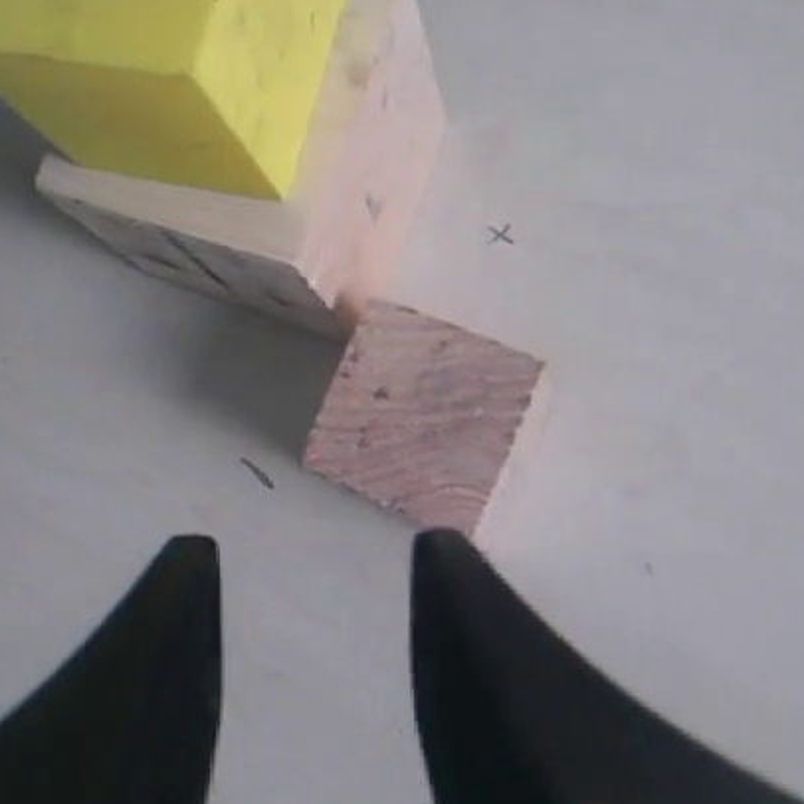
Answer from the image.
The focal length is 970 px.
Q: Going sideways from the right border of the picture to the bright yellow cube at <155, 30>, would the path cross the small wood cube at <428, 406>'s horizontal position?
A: yes
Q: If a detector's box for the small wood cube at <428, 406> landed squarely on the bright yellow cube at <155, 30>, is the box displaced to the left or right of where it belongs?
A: left
